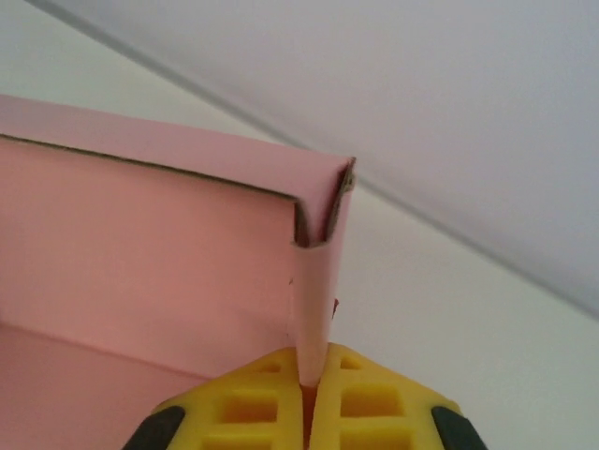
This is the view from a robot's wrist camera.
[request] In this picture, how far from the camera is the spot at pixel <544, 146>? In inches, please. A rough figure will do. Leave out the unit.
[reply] 15
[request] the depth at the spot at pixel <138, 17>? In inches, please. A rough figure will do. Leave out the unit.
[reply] 19
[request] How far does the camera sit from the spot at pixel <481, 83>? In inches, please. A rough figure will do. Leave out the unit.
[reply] 14
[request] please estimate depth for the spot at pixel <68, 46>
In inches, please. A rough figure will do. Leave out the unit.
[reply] 18
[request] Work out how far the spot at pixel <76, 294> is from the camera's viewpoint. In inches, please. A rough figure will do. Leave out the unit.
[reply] 6
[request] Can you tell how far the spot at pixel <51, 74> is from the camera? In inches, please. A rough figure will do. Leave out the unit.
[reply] 16
